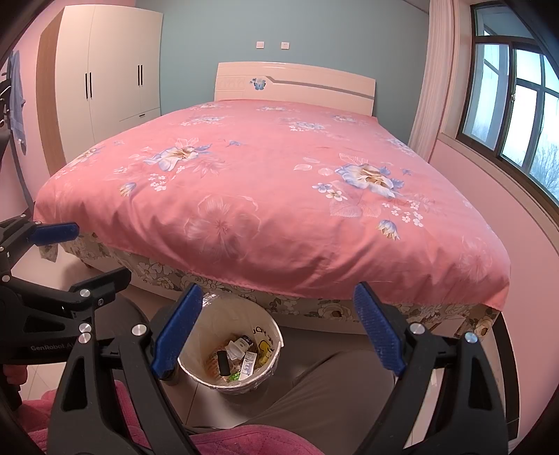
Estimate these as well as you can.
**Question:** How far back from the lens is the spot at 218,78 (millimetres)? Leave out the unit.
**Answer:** 1955

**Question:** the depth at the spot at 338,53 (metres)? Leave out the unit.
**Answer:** 1.651

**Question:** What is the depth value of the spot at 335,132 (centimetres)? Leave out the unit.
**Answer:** 103.3

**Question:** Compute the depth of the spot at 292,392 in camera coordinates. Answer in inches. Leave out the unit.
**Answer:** 10.6

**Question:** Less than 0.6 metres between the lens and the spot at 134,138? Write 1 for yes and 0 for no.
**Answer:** 0

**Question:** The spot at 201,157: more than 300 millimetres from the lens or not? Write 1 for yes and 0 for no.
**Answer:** 1

